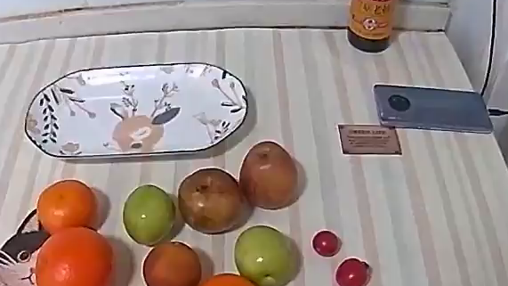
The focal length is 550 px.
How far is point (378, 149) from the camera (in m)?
0.637
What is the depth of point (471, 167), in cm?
61.3
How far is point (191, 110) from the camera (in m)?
0.680
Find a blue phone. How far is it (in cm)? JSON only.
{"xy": [407, 107], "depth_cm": 66.6}
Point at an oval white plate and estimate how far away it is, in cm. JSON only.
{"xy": [124, 111], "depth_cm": 68.8}
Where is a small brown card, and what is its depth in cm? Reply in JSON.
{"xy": [357, 139], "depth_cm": 64.7}
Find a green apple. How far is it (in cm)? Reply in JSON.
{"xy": [262, 251], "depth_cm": 51.7}
